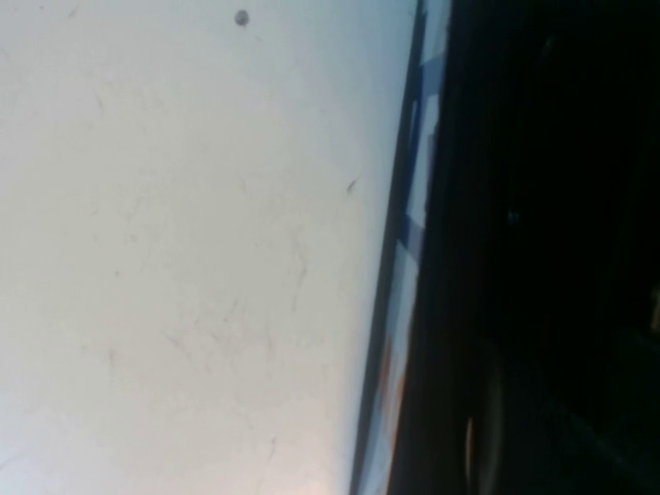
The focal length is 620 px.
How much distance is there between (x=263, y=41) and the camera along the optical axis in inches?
5.86

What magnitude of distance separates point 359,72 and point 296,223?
3.9 cm

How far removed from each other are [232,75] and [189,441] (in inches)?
3.77

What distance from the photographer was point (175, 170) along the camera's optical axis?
0.154 meters

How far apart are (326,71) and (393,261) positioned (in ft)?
0.162

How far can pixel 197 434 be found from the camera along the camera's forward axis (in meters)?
0.168

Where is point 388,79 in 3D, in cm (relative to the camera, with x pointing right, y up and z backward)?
(1.4, 4.3, -15.1)

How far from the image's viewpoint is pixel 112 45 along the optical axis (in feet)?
0.488

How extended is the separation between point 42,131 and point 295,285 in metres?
0.072

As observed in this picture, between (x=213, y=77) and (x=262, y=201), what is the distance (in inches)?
1.24

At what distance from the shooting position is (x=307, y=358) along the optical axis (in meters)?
0.164

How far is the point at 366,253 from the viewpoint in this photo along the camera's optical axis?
6.26 inches

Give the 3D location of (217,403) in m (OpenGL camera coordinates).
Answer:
(-0.029, -0.038, -0.166)

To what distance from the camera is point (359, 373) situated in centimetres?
16.5

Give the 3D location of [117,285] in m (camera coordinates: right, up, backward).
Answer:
(-0.054, -0.006, -0.160)

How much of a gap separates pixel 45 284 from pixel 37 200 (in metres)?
0.021

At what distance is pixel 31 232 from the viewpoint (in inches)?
6.18

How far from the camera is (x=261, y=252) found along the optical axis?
15.9 cm
